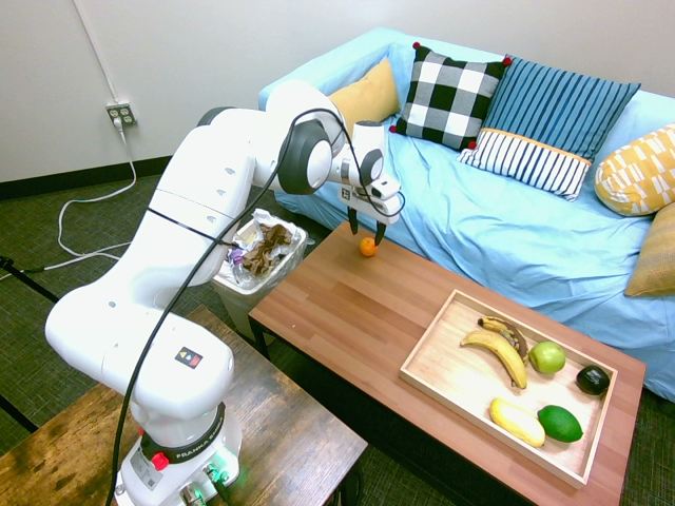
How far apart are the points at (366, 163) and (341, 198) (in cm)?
26.4
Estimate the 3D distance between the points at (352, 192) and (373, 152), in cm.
20.0
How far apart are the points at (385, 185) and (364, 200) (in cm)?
8.6
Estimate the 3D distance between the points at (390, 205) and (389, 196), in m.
0.024
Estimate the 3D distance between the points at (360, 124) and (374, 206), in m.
0.220
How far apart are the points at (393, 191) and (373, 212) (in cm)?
9.0
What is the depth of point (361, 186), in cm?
99.0
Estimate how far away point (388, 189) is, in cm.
108.2
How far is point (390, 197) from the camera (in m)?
1.086
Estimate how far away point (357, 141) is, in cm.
99.7
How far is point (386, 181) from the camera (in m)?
1.099
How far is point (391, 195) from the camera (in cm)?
108.4
